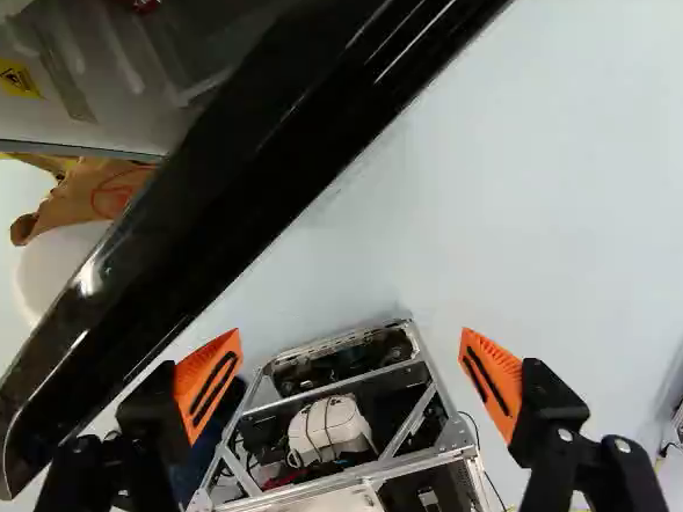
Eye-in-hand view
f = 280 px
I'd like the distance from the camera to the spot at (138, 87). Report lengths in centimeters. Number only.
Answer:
36.4
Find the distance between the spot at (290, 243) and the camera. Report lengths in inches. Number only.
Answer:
35.6
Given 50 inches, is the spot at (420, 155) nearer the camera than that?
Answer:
yes
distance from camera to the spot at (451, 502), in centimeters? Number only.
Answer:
47.8
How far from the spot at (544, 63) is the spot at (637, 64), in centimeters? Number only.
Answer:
27.4
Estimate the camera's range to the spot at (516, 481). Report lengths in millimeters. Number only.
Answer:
1118
